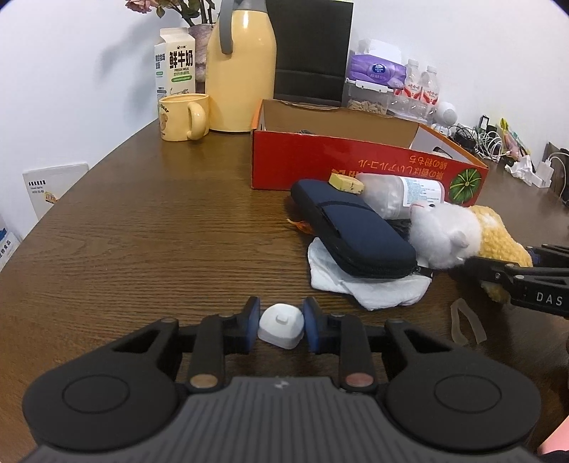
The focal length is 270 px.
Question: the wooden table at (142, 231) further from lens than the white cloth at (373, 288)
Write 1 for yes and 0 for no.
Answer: 1

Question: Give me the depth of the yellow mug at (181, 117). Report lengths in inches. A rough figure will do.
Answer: 16

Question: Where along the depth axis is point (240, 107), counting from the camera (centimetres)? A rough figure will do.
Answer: 45

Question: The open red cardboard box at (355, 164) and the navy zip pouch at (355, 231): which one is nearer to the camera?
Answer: navy zip pouch

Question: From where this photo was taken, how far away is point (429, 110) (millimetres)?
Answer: 635

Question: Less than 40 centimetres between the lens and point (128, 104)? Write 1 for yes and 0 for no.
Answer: 0

